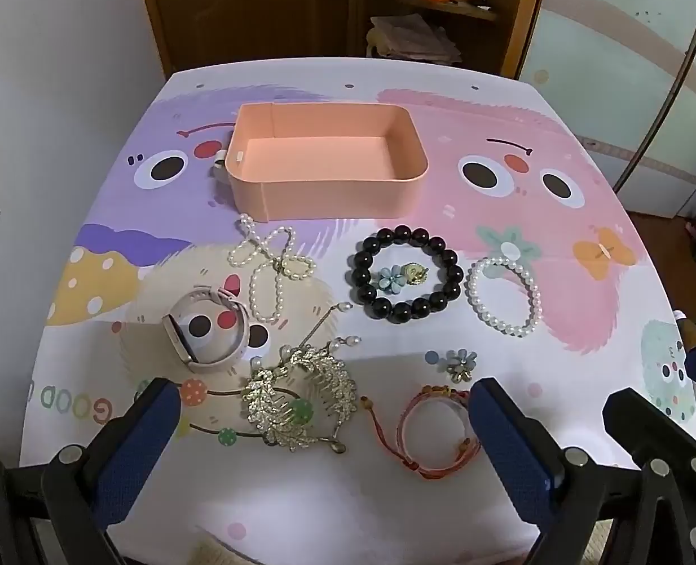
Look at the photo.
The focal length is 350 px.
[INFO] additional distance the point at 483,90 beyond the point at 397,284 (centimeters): 20.5
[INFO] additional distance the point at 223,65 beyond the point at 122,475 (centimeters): 41.9
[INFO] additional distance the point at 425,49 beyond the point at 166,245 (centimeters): 70.8
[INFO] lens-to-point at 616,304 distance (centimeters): 27.7
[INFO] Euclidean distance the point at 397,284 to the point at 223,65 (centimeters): 49.5
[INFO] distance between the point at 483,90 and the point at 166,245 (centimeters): 52.0
